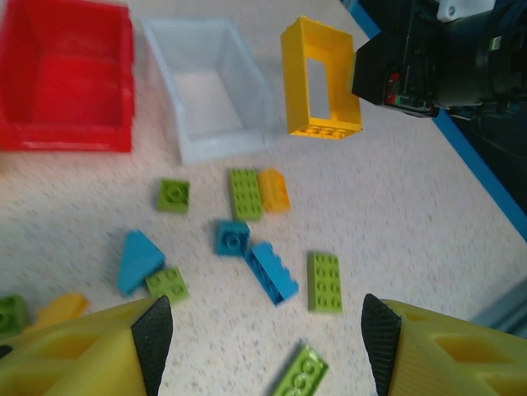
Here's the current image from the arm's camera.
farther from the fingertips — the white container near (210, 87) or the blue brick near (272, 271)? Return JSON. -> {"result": "white container"}
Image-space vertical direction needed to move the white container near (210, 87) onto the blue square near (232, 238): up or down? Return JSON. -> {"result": "down"}
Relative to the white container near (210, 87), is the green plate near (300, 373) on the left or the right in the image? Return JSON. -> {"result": "right"}
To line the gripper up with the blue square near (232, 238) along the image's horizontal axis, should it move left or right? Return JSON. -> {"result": "left"}
